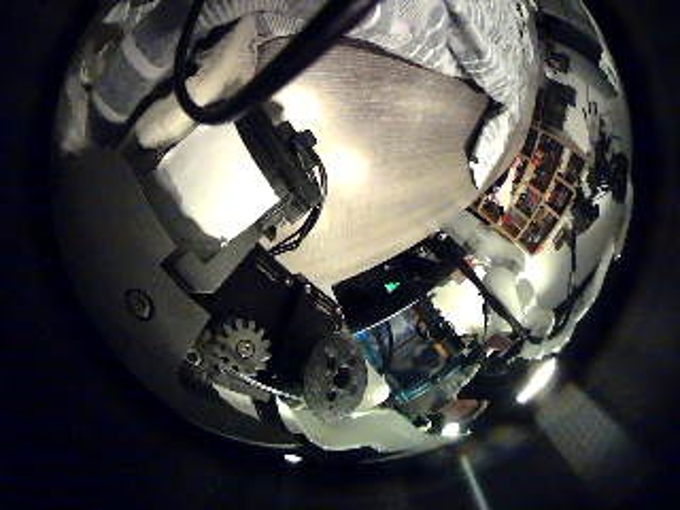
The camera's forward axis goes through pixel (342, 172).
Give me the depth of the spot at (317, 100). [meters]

0.089 meters

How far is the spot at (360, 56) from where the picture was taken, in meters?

0.085 meters

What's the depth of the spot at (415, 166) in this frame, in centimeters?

15.3 centimeters

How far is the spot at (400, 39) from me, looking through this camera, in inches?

2.7 inches

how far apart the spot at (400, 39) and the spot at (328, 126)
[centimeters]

6.7 centimeters

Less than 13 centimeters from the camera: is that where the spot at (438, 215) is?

No

